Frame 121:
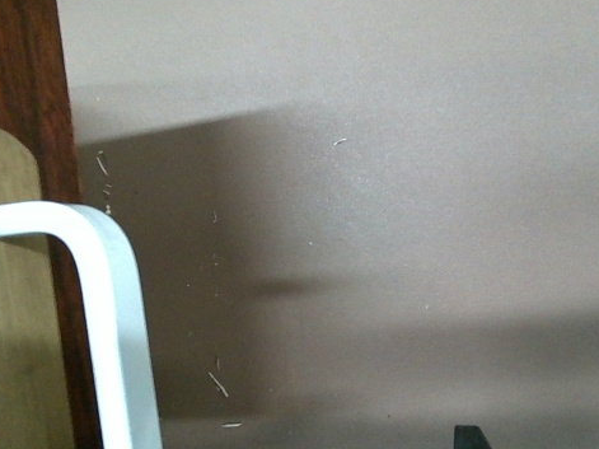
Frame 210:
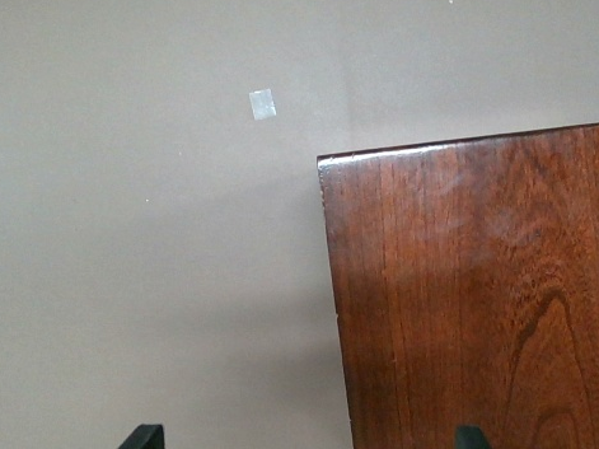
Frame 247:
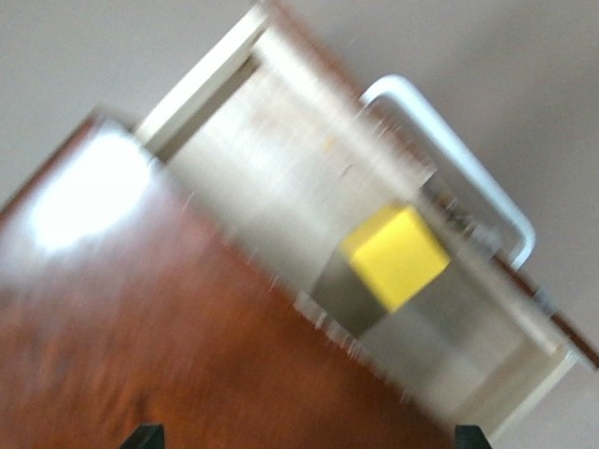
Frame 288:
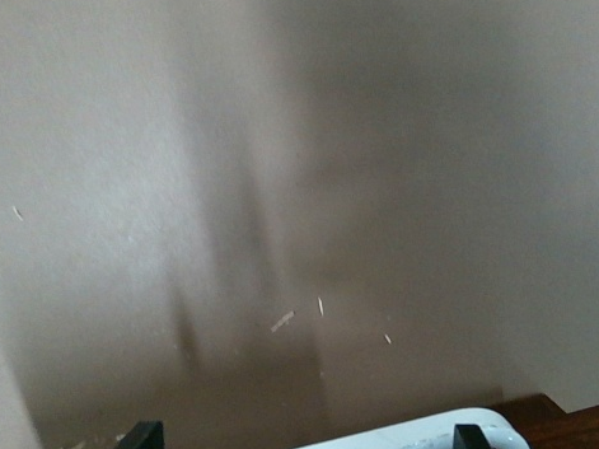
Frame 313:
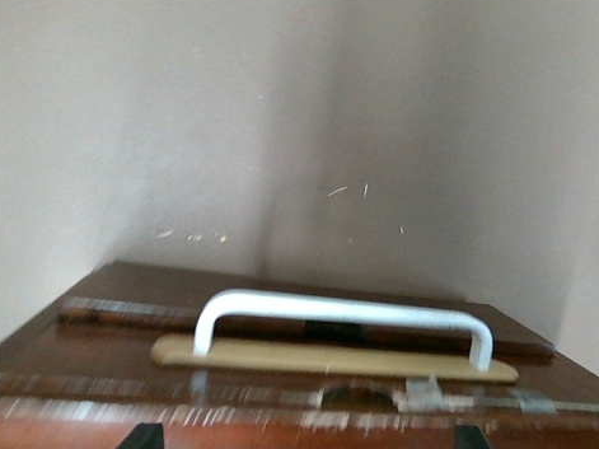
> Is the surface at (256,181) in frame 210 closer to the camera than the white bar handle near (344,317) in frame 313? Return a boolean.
false
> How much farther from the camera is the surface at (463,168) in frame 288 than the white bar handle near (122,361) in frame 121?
16.6 cm
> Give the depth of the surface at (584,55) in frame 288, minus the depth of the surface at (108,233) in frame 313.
-11.8 cm
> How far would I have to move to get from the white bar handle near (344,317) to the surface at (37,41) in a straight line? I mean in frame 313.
29.8 cm
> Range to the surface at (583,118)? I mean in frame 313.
43.0 cm
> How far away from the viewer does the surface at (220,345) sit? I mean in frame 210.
57.1 cm
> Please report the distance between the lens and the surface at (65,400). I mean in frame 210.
59.0 cm
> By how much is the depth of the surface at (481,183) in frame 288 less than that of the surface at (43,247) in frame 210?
29.4 cm
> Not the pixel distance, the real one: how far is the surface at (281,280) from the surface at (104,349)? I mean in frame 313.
18.9 cm
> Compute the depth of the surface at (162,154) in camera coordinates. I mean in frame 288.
26.6 cm
